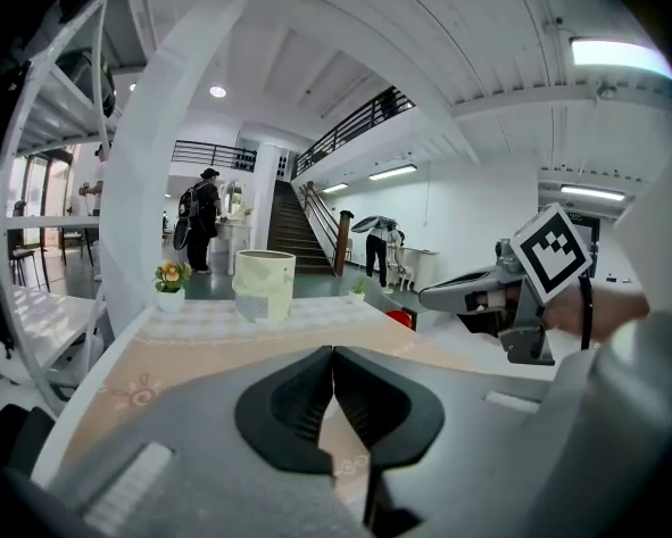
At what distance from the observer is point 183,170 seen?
3.603m

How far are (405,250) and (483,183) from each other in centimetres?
189.3

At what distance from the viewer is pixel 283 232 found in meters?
3.846

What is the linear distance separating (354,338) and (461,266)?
301.5cm

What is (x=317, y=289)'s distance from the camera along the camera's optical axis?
2492 mm

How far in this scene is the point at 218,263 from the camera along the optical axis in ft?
9.502

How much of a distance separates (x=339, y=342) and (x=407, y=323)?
1.678 feet

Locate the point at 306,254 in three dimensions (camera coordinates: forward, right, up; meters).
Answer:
(3.593, -0.628, 0.315)

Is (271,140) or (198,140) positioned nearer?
(198,140)

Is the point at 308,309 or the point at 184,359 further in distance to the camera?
the point at 308,309

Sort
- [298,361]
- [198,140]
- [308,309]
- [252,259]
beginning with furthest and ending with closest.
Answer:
1. [198,140]
2. [308,309]
3. [252,259]
4. [298,361]

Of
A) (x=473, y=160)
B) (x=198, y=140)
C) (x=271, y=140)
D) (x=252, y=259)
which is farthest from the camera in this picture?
(x=271, y=140)

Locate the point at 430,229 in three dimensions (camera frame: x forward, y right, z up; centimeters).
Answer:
(303.4, 182.5, 76.2)

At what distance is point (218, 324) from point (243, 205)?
2.805 m

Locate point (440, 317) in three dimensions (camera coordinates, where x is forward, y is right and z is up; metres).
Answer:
(2.324, 1.577, -0.743)

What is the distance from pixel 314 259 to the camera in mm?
3556

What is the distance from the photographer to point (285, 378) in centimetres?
6.8

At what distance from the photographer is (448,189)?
8.818 feet

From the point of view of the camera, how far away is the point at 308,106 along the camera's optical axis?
434.8 cm

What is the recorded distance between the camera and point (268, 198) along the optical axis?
2.483 meters

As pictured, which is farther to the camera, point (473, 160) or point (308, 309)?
point (473, 160)

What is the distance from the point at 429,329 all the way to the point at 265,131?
6.942m

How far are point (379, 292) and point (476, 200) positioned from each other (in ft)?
8.799
